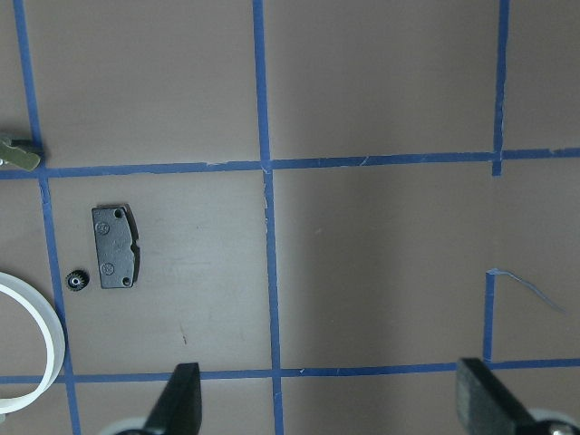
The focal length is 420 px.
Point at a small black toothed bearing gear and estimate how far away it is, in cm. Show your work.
Pixel: (77, 280)
Edges: (69, 288), (85, 272)
Apparent size = sqrt((85 - 69)**2 + (288 - 272)**2) = 23 px
Actual size ~ 2.4 cm
Depth = focal length * actual size / apparent size = 420 * 2.4 / 23 = 43.8 cm
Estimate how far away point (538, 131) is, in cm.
43.6
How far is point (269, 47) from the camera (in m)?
0.423
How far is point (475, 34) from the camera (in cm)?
42.0
